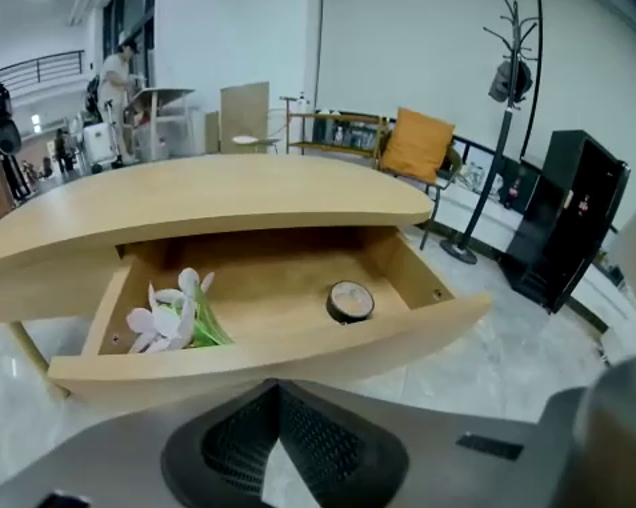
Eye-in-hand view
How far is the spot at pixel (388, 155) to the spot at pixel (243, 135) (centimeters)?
about 141.6 cm
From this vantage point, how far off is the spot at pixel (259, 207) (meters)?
about 0.183 m
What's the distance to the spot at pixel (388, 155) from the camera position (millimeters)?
about 1301 mm
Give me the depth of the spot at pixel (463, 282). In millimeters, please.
about 1067 mm
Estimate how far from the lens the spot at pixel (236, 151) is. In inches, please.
about 75.8 in
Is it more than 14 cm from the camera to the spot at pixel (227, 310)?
yep
